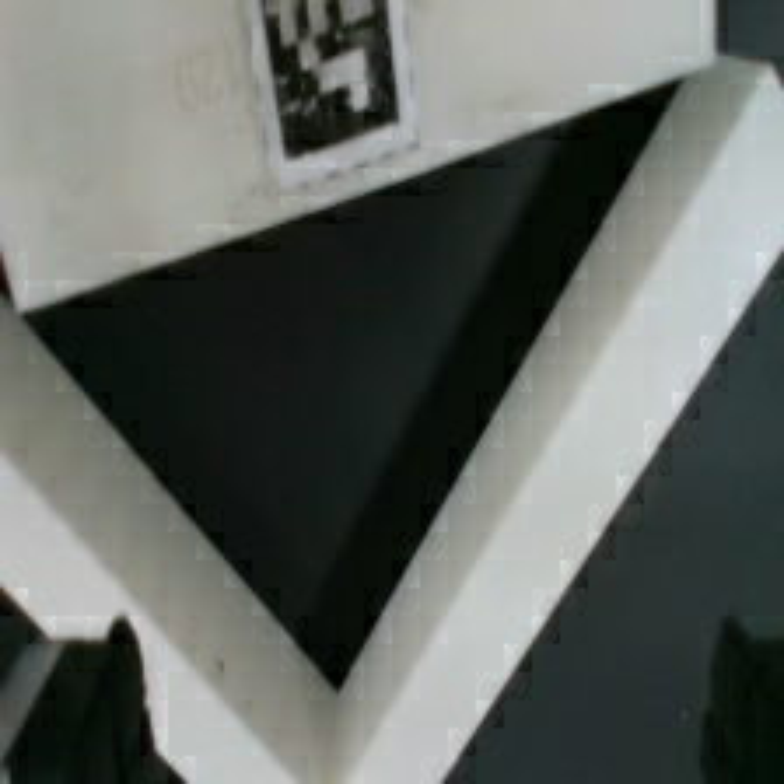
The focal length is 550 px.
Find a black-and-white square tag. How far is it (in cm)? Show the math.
Position in the image: (334, 75)
Edge pixels: (262, 94), (409, 80)
Apparent span = sqrt((409 - 262)**2 + (94 - 80)**2) = 148 px
True span ~ 2.4 cm
Depth = focal length * true span / apparent span = 550 * 2.4 / 148 = 8.9 cm
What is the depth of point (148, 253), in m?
0.096
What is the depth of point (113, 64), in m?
0.089
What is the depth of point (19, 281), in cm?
9.7
